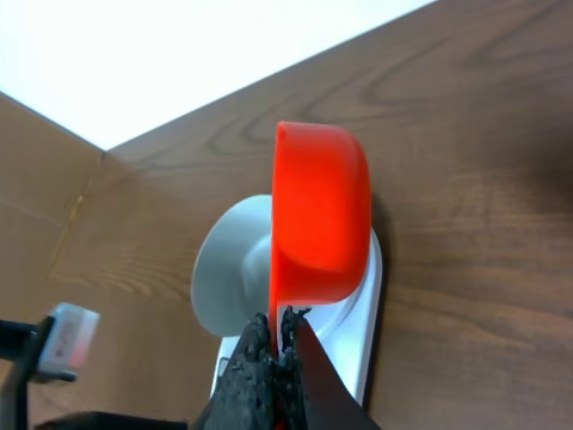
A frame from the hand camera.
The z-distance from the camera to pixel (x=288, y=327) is 88 mm.
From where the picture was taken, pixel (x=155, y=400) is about 434 mm away.
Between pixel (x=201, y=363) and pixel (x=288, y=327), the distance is 364 mm.
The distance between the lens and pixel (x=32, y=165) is 875 mm.
